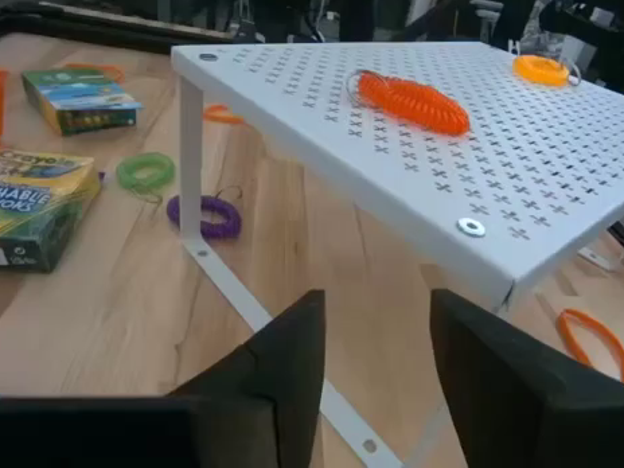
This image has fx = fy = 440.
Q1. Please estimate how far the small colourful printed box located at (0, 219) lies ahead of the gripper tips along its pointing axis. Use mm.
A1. About 148 mm.

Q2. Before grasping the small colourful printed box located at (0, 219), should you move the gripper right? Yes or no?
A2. No.

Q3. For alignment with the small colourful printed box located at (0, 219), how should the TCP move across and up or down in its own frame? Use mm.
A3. Left 217 mm / down 27 mm.

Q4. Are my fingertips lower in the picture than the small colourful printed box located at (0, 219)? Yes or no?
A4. Yes.

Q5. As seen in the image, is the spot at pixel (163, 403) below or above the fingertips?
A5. Below.

